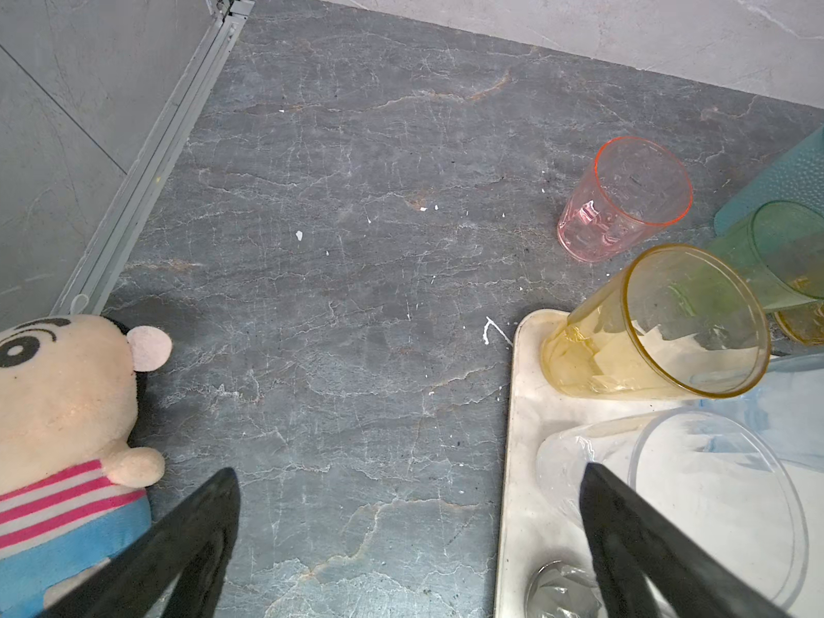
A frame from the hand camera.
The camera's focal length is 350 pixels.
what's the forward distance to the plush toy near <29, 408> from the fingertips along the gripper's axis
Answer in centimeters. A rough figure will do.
9 centimeters along the approach axis.
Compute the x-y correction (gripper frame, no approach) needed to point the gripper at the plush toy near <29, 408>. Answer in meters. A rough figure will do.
Move the gripper 0.22 meters to the left and 0.06 meters down.
